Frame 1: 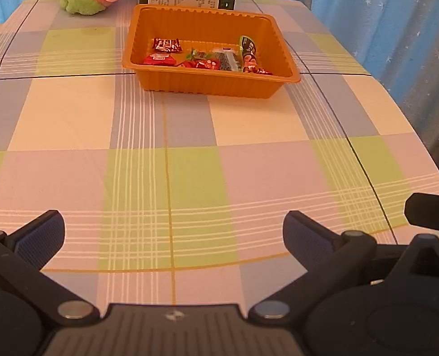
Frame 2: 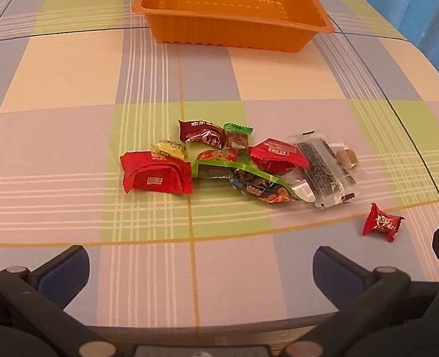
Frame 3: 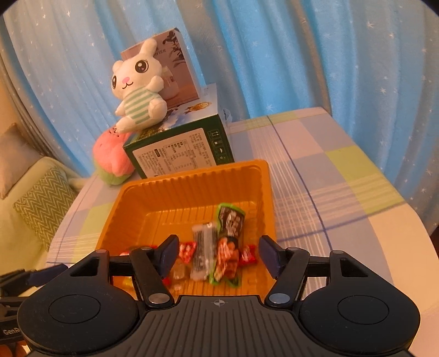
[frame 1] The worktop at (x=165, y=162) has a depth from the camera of 43 cm.
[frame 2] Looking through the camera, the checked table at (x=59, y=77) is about 40 cm away.
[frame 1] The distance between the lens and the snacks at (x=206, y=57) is 57 cm.
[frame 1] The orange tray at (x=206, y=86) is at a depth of 51 cm.
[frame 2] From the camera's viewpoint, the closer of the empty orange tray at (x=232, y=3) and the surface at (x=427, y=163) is the surface at (x=427, y=163).
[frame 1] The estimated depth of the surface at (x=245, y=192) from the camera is 42 cm.
